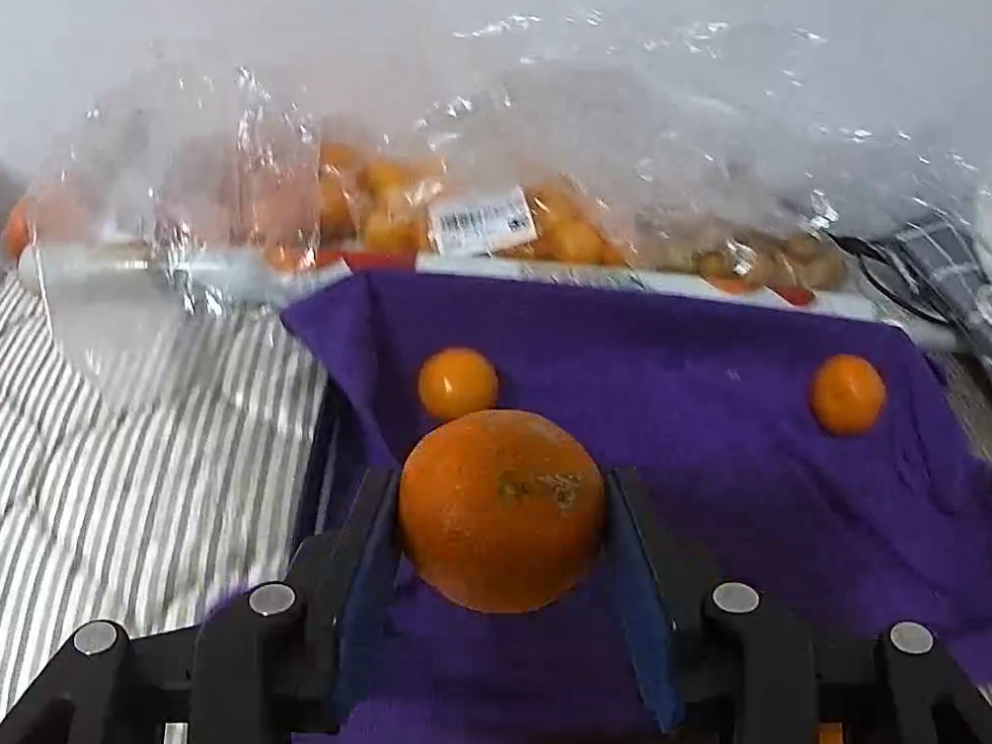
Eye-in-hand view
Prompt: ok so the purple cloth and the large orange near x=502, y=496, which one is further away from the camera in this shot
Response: the purple cloth

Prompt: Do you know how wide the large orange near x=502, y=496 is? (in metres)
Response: ~0.037 meters

